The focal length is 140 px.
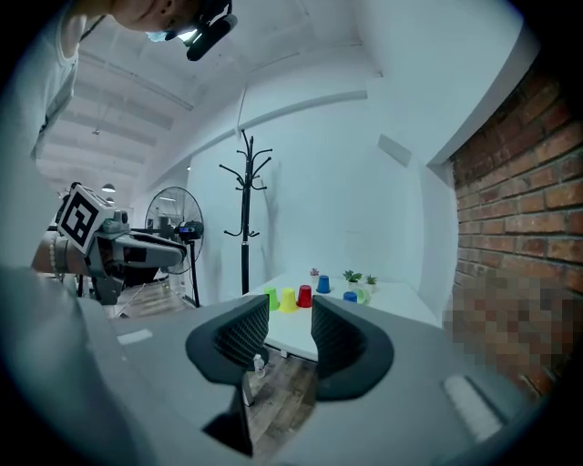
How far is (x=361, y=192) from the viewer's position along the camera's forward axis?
0.786 meters

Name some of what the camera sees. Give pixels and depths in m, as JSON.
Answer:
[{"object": "cups", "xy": [303, 296], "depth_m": 0.506}, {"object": "coat stand", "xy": [245, 210], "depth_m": 0.869}]

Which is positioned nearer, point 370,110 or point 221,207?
point 370,110

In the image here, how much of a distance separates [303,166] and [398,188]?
2.125 feet

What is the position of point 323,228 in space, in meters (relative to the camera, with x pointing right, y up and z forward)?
(0.219, -0.001, 0.878)

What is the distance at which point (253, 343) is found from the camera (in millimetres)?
79

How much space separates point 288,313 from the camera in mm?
465

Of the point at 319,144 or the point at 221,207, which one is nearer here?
the point at 319,144

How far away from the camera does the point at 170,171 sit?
197.9 cm

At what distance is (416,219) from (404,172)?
0.298 m

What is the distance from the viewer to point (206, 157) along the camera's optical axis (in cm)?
148.4

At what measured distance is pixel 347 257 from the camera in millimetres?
808

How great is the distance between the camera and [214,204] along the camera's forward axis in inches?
53.10

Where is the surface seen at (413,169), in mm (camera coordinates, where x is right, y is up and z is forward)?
(738, 354, 627)

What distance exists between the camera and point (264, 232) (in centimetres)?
106.5

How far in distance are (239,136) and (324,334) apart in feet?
5.407

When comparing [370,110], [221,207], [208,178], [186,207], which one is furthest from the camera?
[186,207]

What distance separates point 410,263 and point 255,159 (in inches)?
54.68
